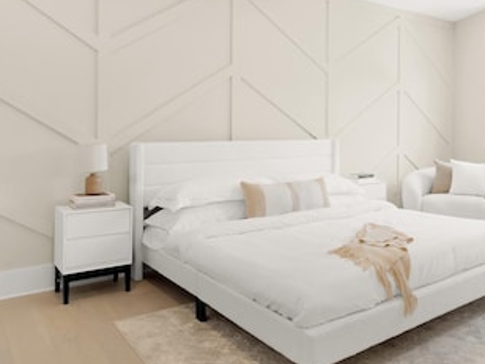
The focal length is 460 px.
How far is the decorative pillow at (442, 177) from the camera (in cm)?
540.6
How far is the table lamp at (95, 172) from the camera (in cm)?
343.0
